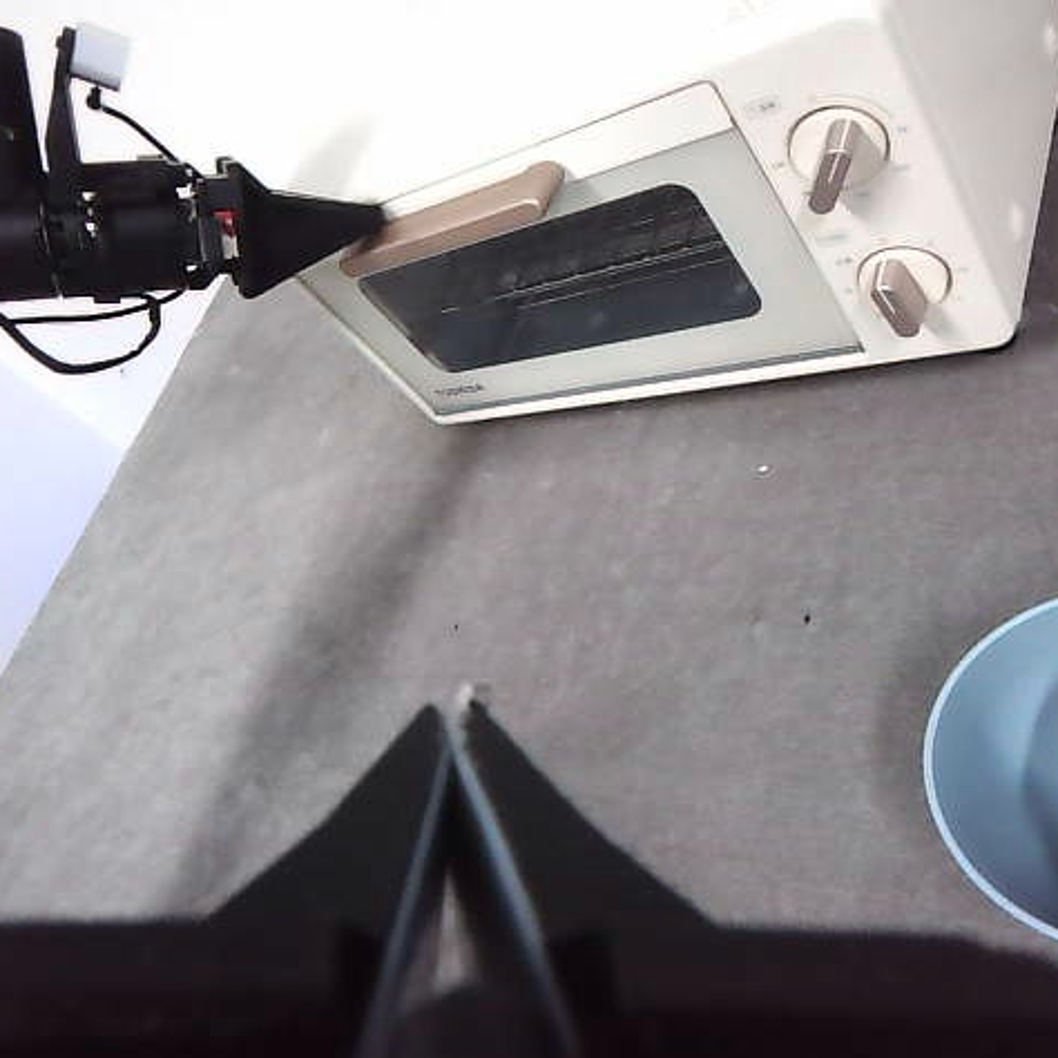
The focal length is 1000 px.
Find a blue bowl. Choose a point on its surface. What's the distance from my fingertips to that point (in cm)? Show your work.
Where the fingertips would meet: pixel (458, 726), depth ~ 13.4 cm
Blue bowl: pixel (1001, 737), depth ~ 36.2 cm
Forward = object depth - fingertip depth = 36.2 - 13.4 = 22.8 cm
Right of the fingertips ~ 19.4 cm
Down from the fingertips ~ 4.8 cm
Straight-line distance = sqrt(forward**2 + right**2 + down**2) = sqrt(22.8**2 + 19.4**2 + 4.8**2) = 30.3 cm
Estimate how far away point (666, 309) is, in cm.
50.2
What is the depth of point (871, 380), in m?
0.510
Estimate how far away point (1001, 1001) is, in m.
0.054
